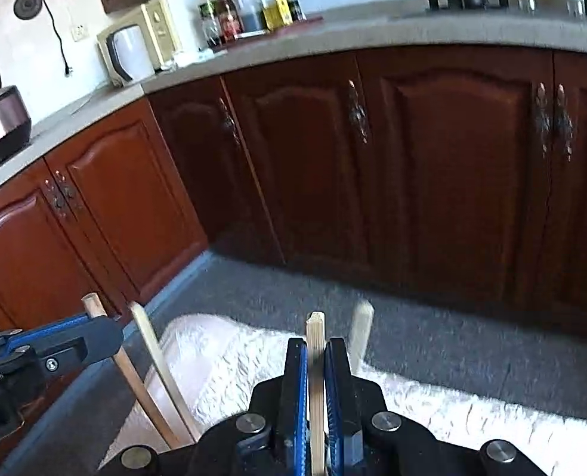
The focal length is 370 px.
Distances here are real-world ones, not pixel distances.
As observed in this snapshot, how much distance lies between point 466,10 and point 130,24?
118.4 centimetres

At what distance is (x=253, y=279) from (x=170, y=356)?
3.217 ft

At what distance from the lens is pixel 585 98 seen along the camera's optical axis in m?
0.470

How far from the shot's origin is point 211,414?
12.72 inches

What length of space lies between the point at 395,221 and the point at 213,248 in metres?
0.847

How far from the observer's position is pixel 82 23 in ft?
4.285

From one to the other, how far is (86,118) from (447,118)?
102.7 centimetres

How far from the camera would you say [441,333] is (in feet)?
3.143

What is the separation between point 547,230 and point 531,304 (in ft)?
0.792

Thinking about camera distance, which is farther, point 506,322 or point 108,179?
point 108,179

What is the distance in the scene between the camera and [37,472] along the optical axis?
84.6 cm

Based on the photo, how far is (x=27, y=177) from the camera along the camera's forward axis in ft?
2.853

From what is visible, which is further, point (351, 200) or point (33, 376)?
point (351, 200)

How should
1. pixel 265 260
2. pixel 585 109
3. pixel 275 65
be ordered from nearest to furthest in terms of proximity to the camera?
pixel 585 109, pixel 275 65, pixel 265 260

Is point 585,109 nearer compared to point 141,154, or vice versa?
point 585,109

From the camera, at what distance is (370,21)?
68.7 centimetres

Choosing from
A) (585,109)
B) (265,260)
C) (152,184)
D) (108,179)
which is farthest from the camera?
(265,260)

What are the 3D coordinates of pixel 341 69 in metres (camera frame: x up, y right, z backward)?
(0.367, 0.101, -0.735)

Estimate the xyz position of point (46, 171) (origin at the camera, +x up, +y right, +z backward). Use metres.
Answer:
(0.209, -0.746, -0.918)

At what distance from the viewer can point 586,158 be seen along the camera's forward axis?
52.7 centimetres

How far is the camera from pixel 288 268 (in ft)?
4.282

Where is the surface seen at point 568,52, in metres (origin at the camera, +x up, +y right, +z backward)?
(0.333, 0.468, -0.443)

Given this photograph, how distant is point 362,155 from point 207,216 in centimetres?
74.0
